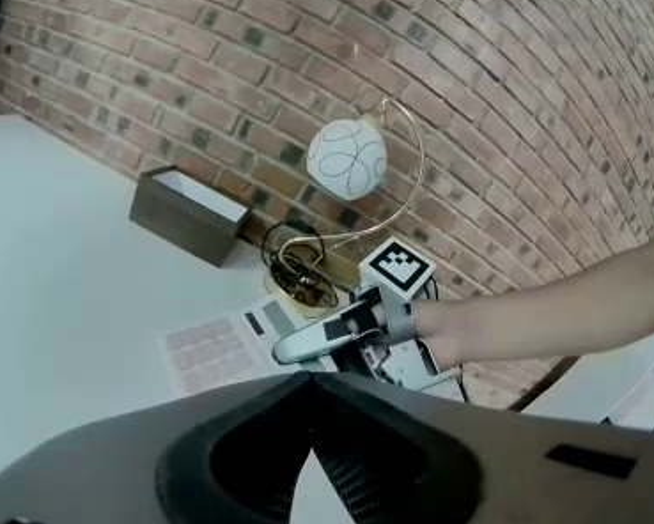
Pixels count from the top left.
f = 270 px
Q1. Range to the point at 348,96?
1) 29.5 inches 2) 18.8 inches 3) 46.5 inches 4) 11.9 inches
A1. 2

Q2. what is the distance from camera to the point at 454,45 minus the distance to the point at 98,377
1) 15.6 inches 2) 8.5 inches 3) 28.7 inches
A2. 2

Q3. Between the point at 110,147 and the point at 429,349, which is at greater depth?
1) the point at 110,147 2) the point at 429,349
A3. 1

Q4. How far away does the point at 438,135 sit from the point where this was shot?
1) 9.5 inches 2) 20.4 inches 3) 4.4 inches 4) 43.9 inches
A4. 2

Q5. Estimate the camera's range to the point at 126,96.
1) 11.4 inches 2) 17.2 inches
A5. 2

